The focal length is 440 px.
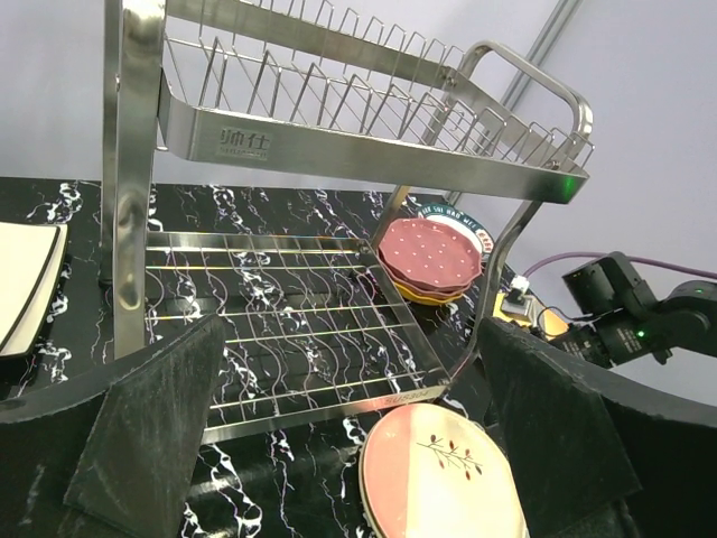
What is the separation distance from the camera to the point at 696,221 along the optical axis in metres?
0.734

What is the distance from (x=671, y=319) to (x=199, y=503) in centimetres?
50.4

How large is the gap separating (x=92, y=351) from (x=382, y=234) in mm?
433

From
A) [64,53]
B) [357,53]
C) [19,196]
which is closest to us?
[357,53]

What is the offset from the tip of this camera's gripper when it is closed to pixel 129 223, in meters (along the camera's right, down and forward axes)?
(-0.150, -0.052, 0.136)

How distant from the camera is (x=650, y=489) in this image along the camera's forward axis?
66mm

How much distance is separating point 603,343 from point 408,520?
0.295 meters

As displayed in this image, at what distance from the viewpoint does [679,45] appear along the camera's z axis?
0.735 metres

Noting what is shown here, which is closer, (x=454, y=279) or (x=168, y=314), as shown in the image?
(x=168, y=314)

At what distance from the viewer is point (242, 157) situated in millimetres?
239

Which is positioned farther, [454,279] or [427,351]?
[454,279]

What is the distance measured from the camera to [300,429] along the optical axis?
0.518m

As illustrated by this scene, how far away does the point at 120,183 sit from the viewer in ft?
0.879

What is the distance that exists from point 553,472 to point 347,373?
1.704 feet

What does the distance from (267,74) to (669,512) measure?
75.8 cm

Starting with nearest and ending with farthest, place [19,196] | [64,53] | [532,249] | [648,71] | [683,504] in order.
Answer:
[683,504] < [64,53] < [19,196] < [648,71] < [532,249]

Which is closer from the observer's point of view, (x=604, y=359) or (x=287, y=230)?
(x=604, y=359)

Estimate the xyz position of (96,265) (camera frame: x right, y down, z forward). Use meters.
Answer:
(-0.353, -0.011, 0.580)

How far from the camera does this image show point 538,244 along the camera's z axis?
973mm

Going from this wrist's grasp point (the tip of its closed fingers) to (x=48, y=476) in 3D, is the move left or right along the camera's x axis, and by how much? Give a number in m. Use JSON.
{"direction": "left", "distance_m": 0.044}

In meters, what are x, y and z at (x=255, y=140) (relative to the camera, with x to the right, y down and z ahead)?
(-0.056, -0.071, 0.235)

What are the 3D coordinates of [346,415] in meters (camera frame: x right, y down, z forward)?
(-0.017, 0.177, 0.543)

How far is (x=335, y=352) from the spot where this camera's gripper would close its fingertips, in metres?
0.486

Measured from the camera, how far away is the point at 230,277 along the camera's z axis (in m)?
0.654

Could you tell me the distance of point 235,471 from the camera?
454mm

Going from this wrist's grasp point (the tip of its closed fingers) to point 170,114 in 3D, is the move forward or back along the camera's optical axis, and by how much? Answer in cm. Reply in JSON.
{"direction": "forward", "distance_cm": 7.4}

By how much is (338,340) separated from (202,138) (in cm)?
45.5
